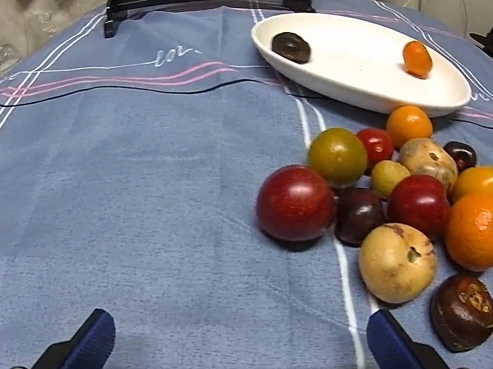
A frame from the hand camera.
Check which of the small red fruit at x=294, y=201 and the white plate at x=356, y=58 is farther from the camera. white plate
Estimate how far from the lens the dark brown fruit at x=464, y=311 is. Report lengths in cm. 11.9
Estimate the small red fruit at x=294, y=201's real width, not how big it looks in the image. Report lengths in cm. 3.9
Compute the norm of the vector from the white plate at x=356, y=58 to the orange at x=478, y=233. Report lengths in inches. 11.1
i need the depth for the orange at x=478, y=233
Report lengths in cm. 13.2
